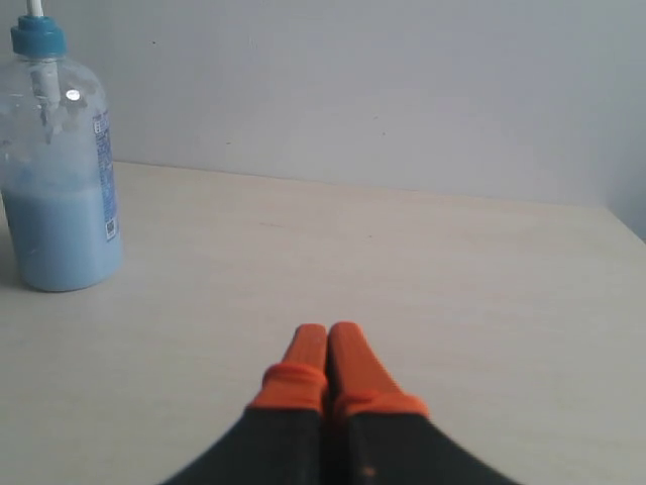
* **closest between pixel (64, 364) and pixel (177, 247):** Pixel (64, 364).
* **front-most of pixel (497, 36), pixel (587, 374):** Pixel (587, 374).
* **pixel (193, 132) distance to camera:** 69.1 centimeters.
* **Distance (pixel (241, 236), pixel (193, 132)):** 21.2 centimeters.
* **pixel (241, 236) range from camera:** 55.9 centimeters.
